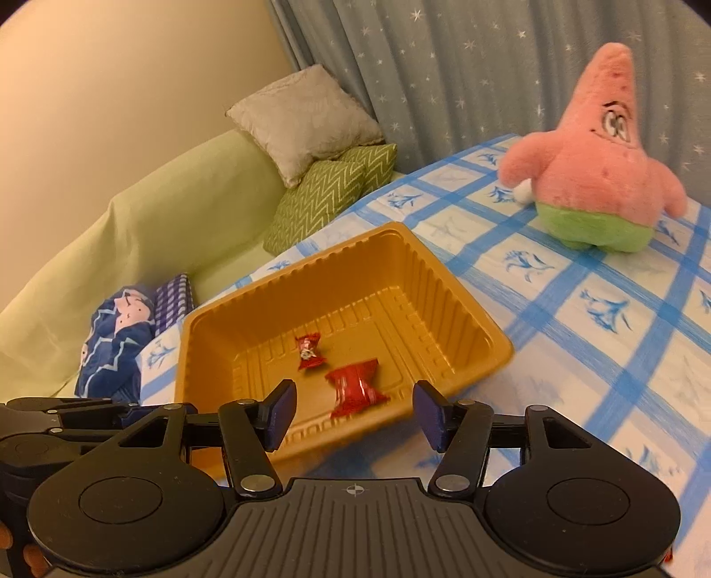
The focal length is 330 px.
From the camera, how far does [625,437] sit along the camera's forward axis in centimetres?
18.3

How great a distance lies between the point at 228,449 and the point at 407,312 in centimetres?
29.4

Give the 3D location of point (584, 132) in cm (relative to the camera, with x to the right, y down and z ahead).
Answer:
(23.6, -18.0, 24.6)

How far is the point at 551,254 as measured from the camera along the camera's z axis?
34.1 centimetres

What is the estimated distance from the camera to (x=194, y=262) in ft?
3.851

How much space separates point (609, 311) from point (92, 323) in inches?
54.92

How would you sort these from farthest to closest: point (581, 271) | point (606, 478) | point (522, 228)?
point (522, 228) > point (581, 271) > point (606, 478)

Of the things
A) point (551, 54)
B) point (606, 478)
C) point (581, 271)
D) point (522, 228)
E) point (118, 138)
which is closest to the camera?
point (606, 478)

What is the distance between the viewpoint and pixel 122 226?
96.8cm

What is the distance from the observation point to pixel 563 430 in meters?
0.072

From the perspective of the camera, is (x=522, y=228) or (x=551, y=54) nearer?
(x=522, y=228)

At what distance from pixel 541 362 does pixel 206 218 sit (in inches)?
46.37

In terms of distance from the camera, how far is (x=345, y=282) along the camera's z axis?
0.371m

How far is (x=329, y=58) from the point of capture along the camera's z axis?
41.02 inches

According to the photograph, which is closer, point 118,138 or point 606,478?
point 606,478

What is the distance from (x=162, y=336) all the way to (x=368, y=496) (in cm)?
50.8

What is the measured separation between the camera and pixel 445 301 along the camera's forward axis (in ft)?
0.916

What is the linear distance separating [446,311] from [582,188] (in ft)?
0.631

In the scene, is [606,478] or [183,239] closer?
[606,478]

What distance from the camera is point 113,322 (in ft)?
2.907

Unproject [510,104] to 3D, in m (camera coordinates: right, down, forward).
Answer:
(0.367, -0.479, 0.615)

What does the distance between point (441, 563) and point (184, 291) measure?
1.111m

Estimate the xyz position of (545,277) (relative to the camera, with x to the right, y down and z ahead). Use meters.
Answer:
(0.208, -0.033, 0.320)
